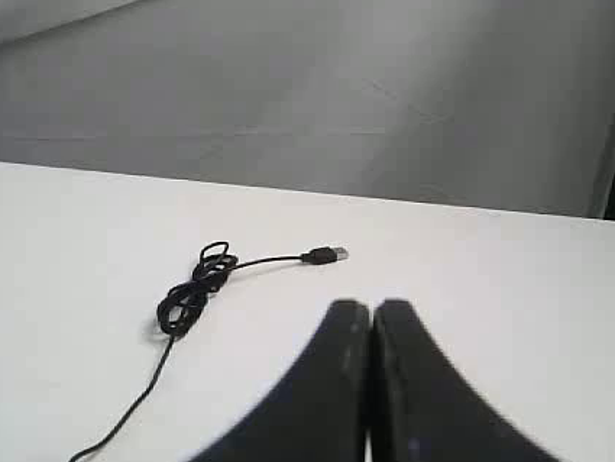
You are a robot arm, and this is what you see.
Please estimate how far the spot at (x=534, y=139) lies from the spot at (x=586, y=128). Answer in inches.
=> 3.1 in
Along the viewing direction, how far away is the spot at (x=534, y=139)? Answer in inches.
=> 41.4 in
How far is the spot at (x=491, y=51) from where the picture was taken? Answer in inches.
=> 39.1 in
